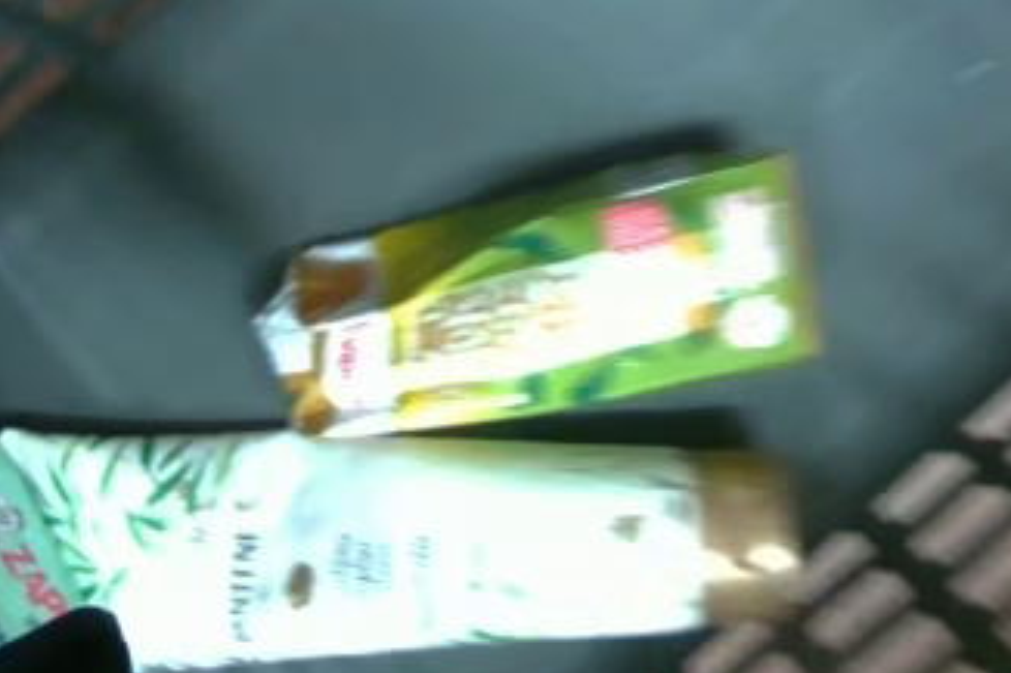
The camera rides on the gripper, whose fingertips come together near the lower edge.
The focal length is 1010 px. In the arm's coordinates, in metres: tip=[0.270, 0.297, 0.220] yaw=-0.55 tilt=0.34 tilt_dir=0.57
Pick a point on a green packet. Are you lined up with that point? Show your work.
Green packet: pixel (609, 289)
Going straight down, the gripper lands at: (540, 351)
Gap right in the image: about 0.018 m
Gap up in the image: about 0.015 m
Image right, in the arm's axes = (cos(yaw), sin(yaw)) = (cos(-0.55), sin(-0.55)) = (0.853, -0.523)
Image up, in the arm's axes = (-sin(yaw), cos(yaw)) = (0.523, 0.853)
Move = gap right * image right + gap up * image up = 0.018 * (0.853, -0.523) + 0.015 * (0.523, 0.853) = (0.023, 0.003) m
New position = tip + move = (0.270, 0.297) + (0.023, 0.003) = (0.293, 0.300) m
Distance to move = sqrt(0.023^2 + 0.003^2) = 0.023 m
Lined up (within 0.02 m)? 0.023 >= 0.02, so no
